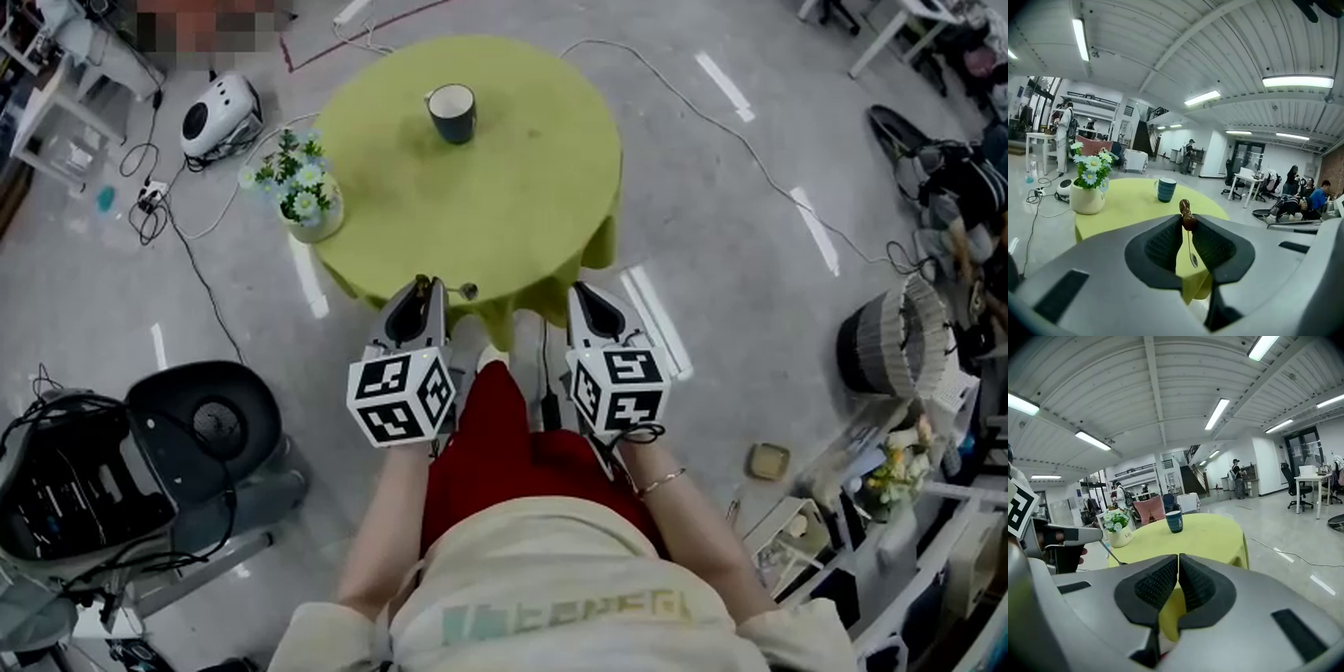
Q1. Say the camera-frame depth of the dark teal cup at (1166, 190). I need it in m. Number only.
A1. 0.42

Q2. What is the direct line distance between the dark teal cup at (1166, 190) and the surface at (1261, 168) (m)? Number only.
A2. 5.97

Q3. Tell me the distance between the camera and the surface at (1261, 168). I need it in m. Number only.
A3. 4.23

